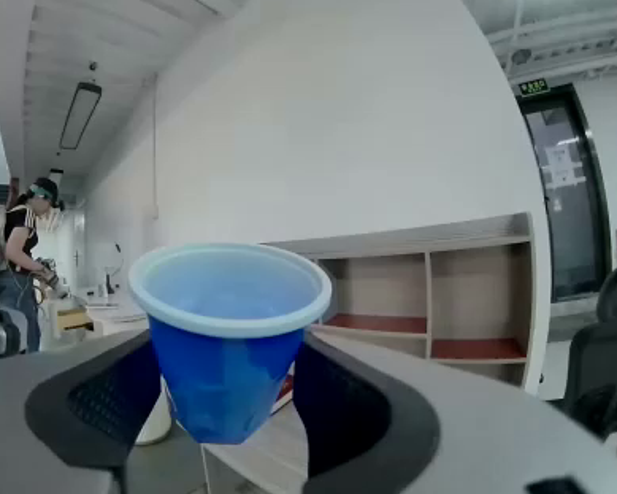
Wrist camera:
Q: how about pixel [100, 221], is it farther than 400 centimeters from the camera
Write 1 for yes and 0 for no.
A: 0
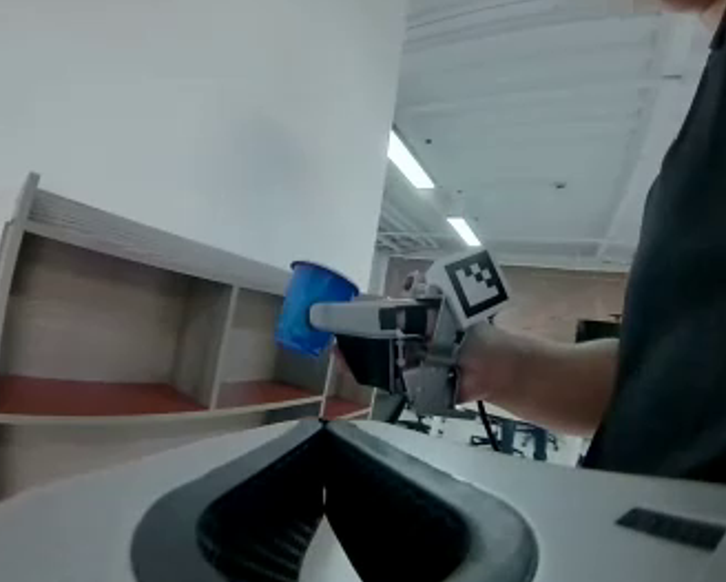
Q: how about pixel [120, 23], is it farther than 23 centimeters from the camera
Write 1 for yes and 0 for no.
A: 1
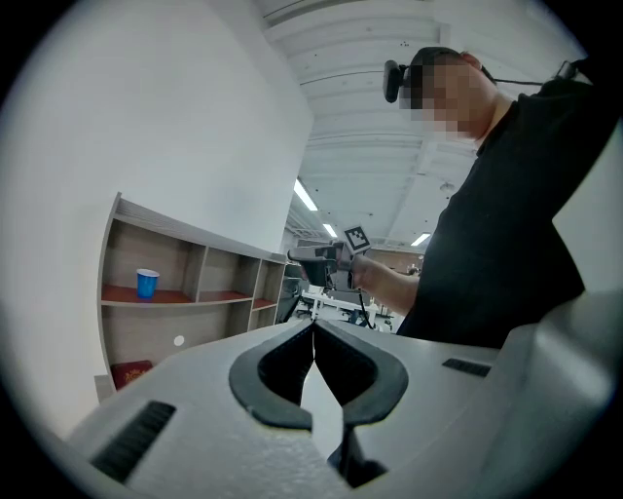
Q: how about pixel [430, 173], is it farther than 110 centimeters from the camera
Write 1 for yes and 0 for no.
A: 1
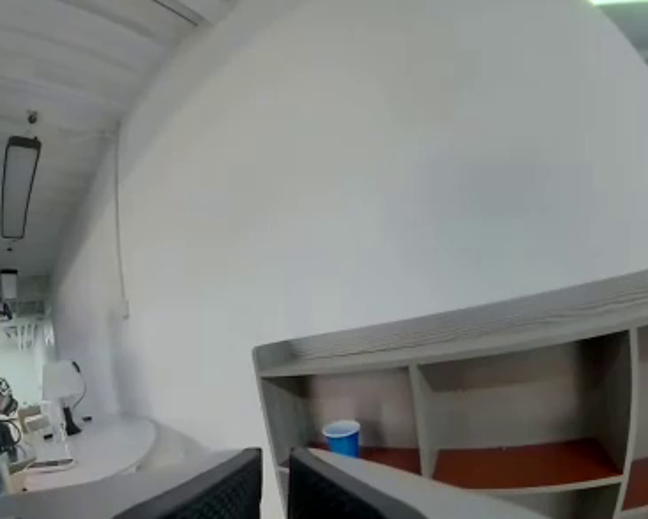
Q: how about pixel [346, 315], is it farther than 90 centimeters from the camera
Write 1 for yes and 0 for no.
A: 0
